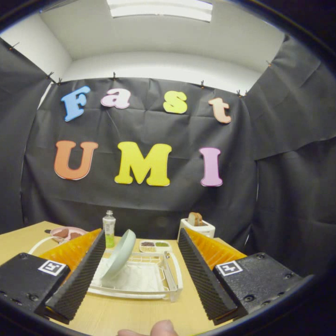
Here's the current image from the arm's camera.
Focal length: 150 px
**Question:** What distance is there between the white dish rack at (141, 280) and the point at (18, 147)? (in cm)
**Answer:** 116.9

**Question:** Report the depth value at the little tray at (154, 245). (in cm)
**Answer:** 66.1

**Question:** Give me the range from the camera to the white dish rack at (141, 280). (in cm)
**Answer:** 33.4

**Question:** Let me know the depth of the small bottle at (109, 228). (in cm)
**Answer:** 61.1

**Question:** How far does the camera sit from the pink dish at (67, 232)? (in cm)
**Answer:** 61.2

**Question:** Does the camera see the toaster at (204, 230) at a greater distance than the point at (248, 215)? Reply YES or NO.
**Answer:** NO

